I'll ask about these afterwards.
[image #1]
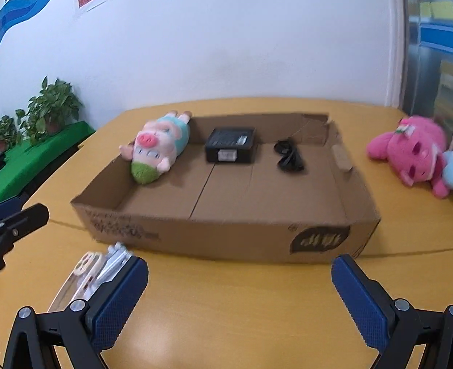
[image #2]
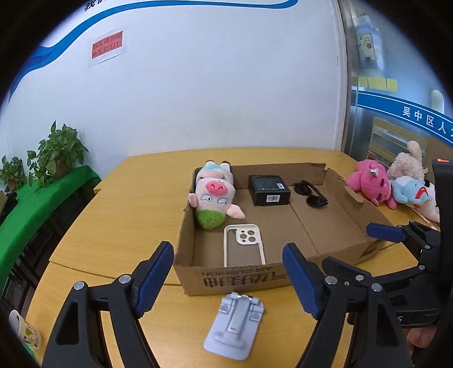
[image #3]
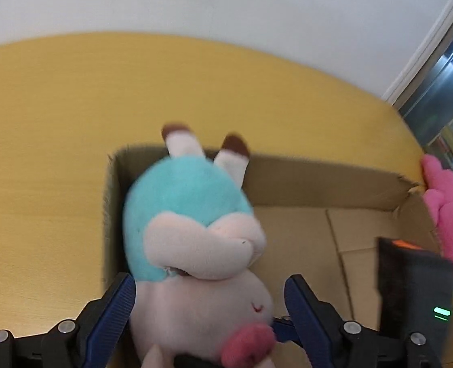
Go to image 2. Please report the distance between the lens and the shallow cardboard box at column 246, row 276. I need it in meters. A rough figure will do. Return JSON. {"estimate_m": 0.23}
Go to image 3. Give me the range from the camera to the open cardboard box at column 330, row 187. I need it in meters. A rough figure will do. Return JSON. {"estimate_m": 0.29}
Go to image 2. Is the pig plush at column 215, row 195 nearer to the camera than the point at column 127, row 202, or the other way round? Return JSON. {"estimate": "pig plush at column 215, row 195"}
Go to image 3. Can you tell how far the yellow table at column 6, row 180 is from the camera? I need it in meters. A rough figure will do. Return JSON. {"estimate_m": 0.21}
